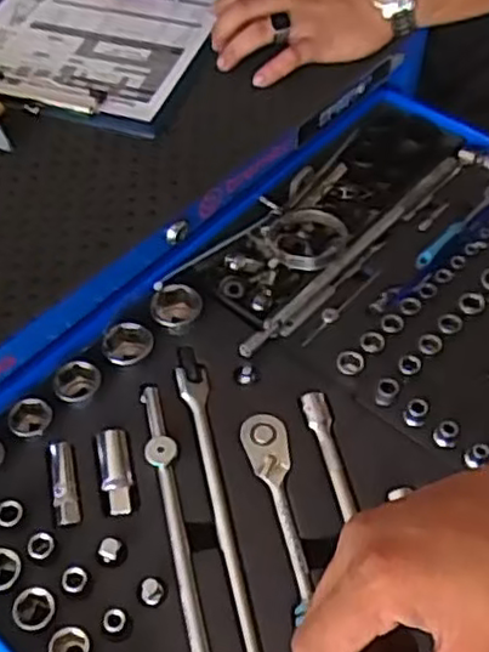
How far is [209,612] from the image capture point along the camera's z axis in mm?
483

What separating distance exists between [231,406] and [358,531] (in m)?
0.262

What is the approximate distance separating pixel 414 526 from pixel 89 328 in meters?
0.350

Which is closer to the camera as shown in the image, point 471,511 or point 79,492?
point 471,511

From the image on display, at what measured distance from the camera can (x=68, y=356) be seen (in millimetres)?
584

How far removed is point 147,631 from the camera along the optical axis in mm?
472

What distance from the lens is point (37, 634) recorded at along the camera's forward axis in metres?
0.463

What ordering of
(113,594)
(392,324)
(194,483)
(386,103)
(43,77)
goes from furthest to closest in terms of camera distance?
(386,103) > (43,77) > (392,324) > (194,483) > (113,594)

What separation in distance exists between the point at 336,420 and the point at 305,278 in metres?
0.138

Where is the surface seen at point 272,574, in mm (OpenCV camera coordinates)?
(18, 161, 497)

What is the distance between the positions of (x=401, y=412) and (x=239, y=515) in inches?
5.49

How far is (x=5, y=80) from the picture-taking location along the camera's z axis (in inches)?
26.36

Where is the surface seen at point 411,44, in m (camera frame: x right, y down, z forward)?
(0.150, -0.253, 0.732)

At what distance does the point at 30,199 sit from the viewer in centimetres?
59.9

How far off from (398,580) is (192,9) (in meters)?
0.601

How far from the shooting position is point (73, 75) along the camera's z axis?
2.231ft

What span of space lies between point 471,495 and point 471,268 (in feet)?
1.176

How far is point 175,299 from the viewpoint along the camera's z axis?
2.088ft

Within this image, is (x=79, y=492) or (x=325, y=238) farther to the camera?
(x=325, y=238)

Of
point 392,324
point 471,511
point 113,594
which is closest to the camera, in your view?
point 471,511

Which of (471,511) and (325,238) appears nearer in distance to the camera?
(471,511)

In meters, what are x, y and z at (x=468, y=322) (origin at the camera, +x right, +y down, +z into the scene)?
(0.172, -0.002, 0.611)

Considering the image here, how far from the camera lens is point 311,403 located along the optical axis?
575 mm
